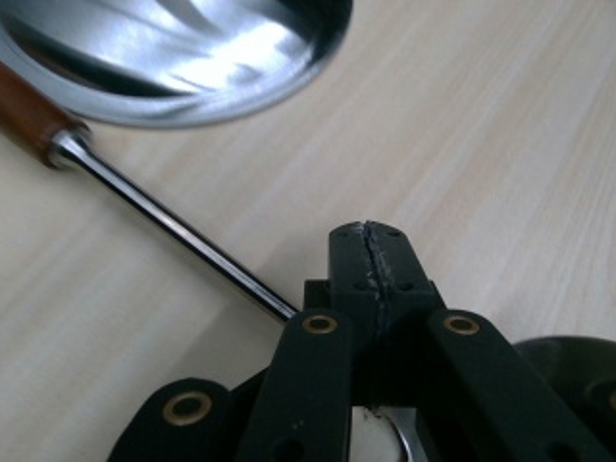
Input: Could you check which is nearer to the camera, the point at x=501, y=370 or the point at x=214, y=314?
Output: the point at x=501, y=370
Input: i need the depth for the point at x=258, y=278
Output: 134mm
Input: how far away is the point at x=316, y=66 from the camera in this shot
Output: 165mm
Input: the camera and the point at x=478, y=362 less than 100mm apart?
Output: yes
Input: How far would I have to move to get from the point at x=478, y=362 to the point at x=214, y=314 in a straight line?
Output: 87mm
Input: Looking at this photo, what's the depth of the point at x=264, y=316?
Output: 130mm
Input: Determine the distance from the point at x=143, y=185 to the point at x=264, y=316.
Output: 60mm
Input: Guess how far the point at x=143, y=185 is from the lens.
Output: 141mm
